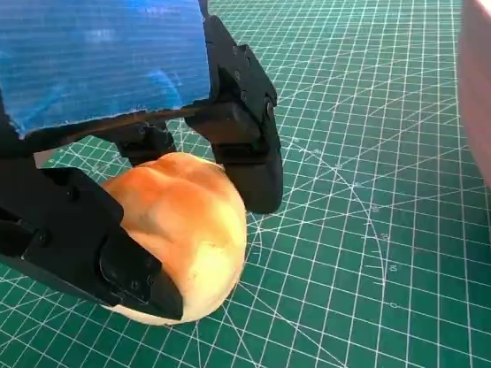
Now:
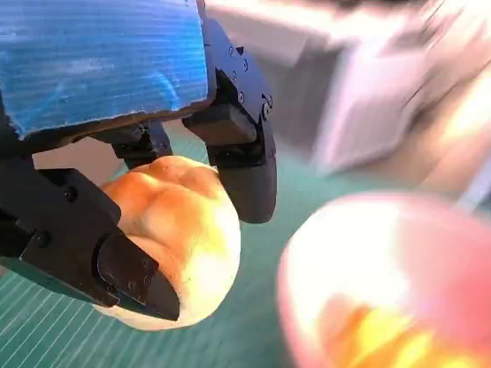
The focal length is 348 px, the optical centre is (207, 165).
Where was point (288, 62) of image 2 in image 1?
out of view
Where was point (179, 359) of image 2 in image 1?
[305, 184]
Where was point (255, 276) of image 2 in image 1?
[396, 83]
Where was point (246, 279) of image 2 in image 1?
[383, 88]
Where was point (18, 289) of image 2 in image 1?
[93, 138]
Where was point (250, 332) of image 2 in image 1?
[405, 144]
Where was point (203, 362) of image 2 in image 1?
[342, 184]
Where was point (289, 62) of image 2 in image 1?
out of view
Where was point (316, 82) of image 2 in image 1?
out of view
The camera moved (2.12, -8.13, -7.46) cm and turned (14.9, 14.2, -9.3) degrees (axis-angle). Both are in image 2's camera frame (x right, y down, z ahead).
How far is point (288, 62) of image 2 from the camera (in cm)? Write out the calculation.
Same point in image 1: out of view, so can't triangulate
Depth ≈ 112.2 cm
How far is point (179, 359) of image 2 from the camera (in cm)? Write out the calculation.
Same point in image 1: (305, 184)
Lens distortion: small
Corrected for the turn = (305, 184) rotated by (-14.9, -14.2, 9.3) degrees = (207, 285)
Parallax in y = 285 - 359 = -74 px
Pixels from centre = 285 - 165 = 120 px
Depth = (focal length × move down - pixels from centre × move ahead) / parallax = (348 × (-8.13) - 120 × (-7.46)) / (-74) = (-2829.24 - (-895.2)) / (-74) = -1934.04 / (-74) = 26.1 cm
